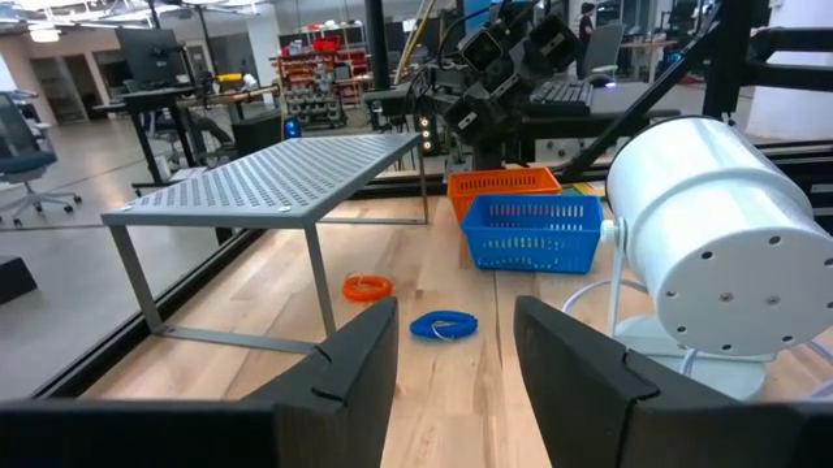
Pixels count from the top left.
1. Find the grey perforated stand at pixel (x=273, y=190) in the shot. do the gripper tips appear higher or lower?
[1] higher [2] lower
[2]
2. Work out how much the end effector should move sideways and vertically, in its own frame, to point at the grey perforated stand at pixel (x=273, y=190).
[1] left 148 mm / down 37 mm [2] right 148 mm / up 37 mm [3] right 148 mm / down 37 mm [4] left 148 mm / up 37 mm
[1]
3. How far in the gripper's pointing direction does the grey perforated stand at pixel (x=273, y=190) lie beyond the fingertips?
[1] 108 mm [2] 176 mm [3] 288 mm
[3]
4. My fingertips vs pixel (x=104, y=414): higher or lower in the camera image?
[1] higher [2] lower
[1]
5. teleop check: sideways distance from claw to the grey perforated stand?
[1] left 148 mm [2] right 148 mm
[1]
